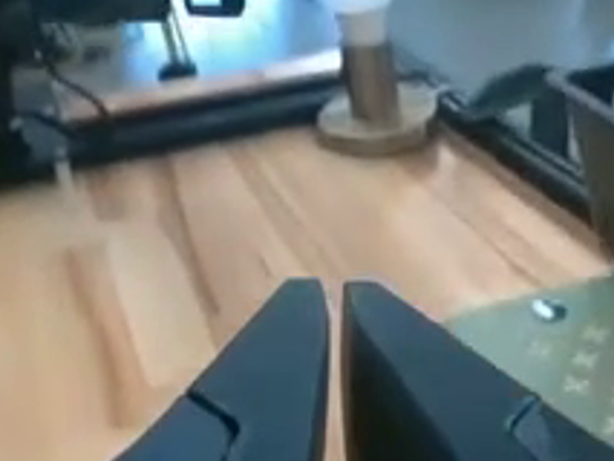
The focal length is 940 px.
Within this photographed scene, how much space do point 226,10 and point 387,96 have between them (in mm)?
214

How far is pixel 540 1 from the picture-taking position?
160.75 inches

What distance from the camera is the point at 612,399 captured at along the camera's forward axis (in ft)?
0.728

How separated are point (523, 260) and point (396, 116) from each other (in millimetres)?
215

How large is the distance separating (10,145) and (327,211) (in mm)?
278

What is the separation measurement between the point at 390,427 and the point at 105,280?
0.527m

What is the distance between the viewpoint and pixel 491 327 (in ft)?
0.822

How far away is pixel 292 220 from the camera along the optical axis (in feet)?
2.106

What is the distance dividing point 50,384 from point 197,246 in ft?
0.506

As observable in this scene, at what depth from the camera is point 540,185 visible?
2.154 feet

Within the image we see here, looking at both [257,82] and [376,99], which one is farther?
[257,82]

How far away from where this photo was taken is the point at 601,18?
3.791m

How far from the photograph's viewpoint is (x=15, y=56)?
70.9 centimetres

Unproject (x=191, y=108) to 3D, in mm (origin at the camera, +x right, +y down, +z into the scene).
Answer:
(-104, -110, 824)

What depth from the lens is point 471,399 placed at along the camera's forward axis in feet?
0.248

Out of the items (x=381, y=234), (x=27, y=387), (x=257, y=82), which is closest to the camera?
(x=27, y=387)

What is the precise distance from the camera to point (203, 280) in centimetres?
58.0

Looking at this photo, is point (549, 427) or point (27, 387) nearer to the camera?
point (549, 427)

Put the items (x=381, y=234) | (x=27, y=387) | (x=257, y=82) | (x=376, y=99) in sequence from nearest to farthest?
(x=27, y=387)
(x=381, y=234)
(x=376, y=99)
(x=257, y=82)

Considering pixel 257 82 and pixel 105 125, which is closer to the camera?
pixel 105 125

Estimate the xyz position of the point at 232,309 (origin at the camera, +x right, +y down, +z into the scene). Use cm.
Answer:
(-4.5, 4.5, 54.7)

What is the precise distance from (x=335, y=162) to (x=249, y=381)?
25.44 inches

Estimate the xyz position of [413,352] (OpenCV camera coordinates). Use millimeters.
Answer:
(9, 11, 85)
